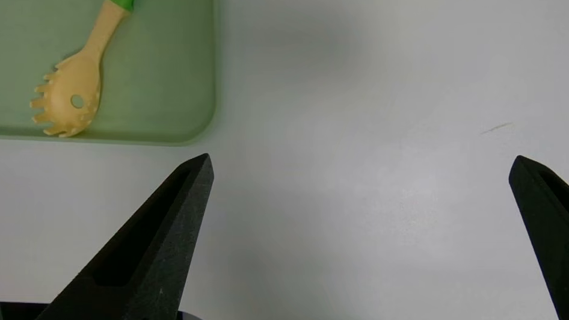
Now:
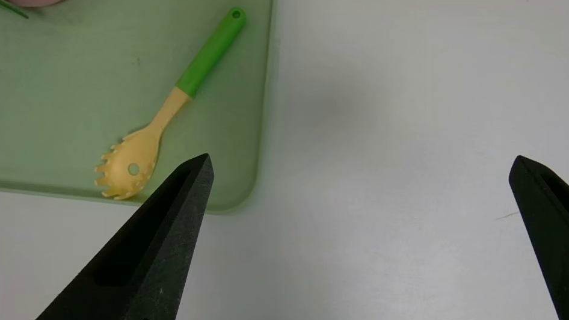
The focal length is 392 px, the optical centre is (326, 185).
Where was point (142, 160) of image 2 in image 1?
[85, 90]
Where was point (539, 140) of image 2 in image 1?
[532, 41]
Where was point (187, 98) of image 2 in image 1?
[123, 12]
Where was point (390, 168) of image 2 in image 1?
[365, 82]
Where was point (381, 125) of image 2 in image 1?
[352, 33]
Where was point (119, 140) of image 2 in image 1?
[53, 68]
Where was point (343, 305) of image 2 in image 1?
[322, 232]
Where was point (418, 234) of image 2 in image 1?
[398, 155]
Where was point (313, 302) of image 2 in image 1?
[290, 231]
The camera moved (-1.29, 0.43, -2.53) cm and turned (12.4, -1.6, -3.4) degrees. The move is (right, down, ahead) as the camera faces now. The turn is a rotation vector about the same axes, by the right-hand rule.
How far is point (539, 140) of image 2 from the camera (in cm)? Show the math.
In image 1: (532, 41)
Lens distortion: small
Corrected for the turn = (532, 41) rotated by (-12.4, 1.6, 3.4) degrees = (541, 142)
Shift in x = 541 - 539 = 2 px, too small to triangulate
Depth ~ 30.5 cm
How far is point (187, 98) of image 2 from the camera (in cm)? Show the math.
In image 1: (123, 12)
Lens distortion: small
Corrected for the turn = (123, 12) rotated by (-12.4, 1.6, 3.4) degrees = (157, 97)
Shift in x = 157 - 187 = -30 px
Pixels from centre = 157 - 326 = -169 px
Depth = (focal length * move right - pixels from centre * move ahead) / shift = (392 * (-1.29) - (-169) * (-2.53)) / (-30) = (-505.68 - 427.57) / (-30) = -933.25 / (-30) = 31.1 cm
